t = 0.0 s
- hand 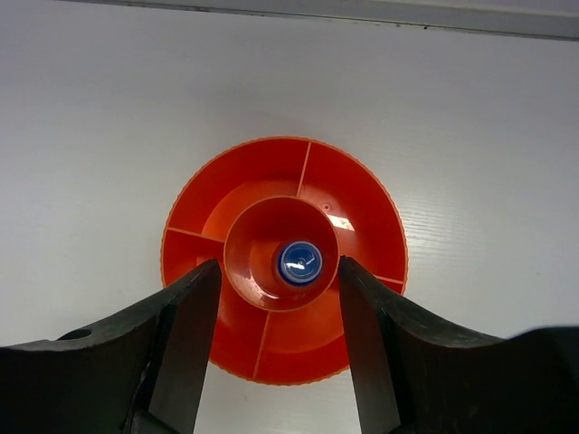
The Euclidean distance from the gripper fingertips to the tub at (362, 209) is 10.9 centimetres.
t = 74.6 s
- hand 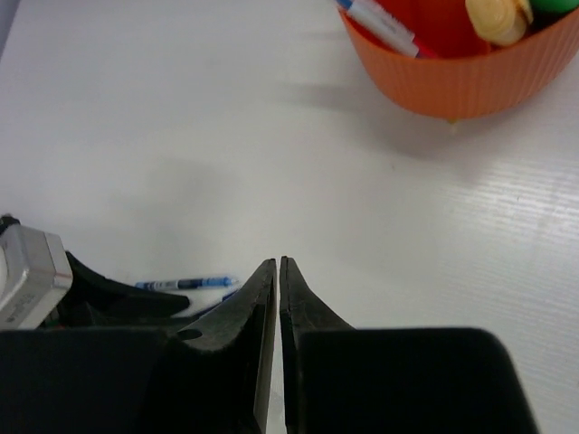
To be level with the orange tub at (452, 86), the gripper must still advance 10.6 centimetres.
